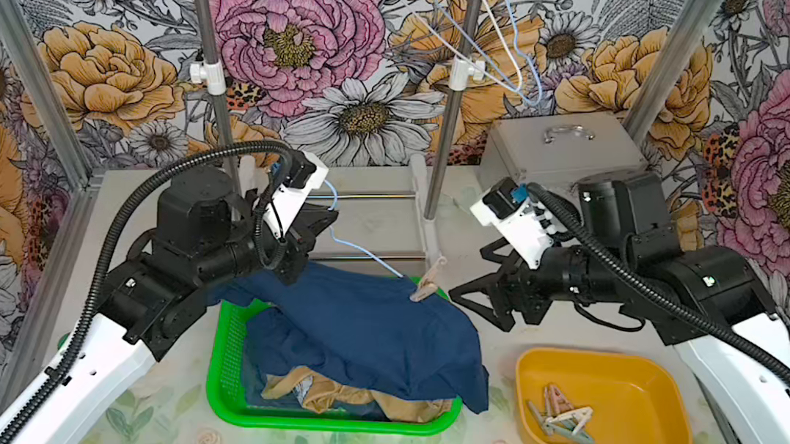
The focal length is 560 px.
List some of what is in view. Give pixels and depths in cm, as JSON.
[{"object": "tan t-shirt", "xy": [316, 395], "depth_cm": 80.4}, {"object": "pink clothespin on blue shirt", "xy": [557, 401], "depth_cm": 88.7}]
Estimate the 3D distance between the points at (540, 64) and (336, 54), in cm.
39.5
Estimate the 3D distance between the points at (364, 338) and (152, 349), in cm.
34.5
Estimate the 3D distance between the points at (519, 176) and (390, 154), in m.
0.321
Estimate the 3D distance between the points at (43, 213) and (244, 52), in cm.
52.2
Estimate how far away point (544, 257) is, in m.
0.579
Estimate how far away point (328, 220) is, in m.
0.659
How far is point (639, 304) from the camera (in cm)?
47.2
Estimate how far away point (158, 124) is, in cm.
118.3
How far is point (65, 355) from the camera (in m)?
0.451
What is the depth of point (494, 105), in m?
1.152
